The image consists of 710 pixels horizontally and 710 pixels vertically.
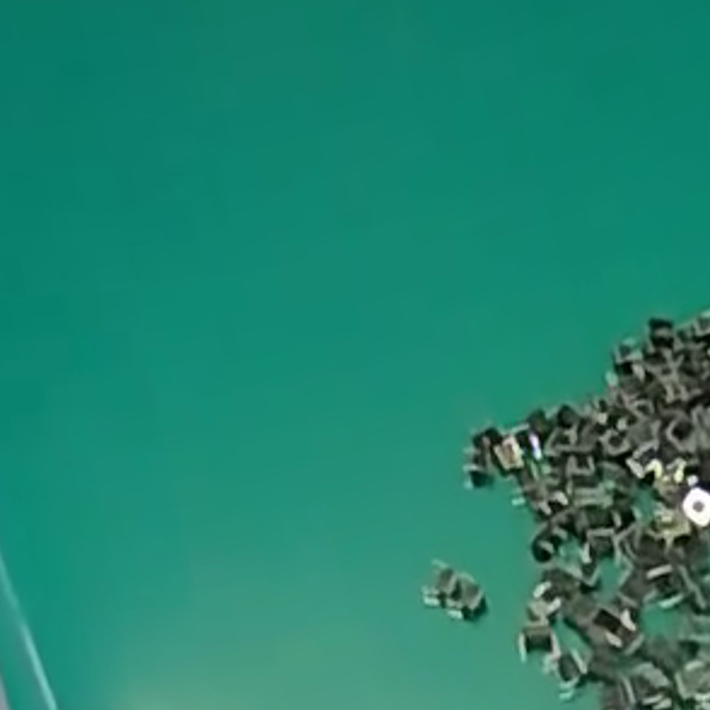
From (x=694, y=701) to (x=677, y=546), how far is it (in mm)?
35

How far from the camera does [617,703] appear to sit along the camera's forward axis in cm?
30.4

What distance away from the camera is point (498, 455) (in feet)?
1.13

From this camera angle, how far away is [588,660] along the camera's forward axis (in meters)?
0.31

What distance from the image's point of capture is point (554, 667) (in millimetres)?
312

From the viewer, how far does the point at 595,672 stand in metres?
0.31

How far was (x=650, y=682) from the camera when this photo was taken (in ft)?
1.00

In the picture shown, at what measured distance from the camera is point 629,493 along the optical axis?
333 millimetres

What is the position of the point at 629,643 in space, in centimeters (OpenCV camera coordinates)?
(5.8, 6.1, 31.2)

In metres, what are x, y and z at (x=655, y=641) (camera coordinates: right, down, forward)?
(0.063, 0.060, 0.312)

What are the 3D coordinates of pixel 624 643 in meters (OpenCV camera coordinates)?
(0.057, 0.061, 0.312)

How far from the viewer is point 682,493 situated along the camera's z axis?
330mm

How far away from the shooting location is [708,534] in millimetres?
324
